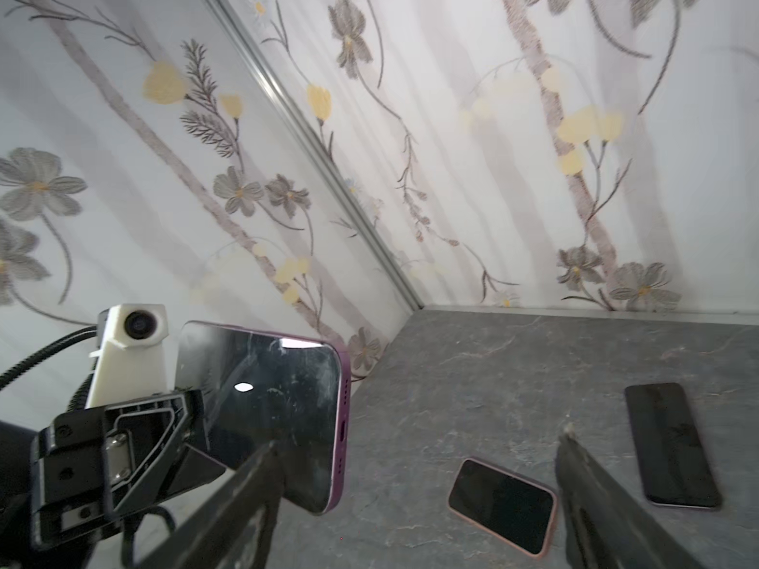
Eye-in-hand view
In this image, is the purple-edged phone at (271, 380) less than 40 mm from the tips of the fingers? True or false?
False.
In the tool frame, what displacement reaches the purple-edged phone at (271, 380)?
Left 73 mm, then down 33 mm, then forward 65 mm.
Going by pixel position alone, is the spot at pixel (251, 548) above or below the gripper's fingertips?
Below.
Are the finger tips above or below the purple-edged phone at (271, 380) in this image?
Below.
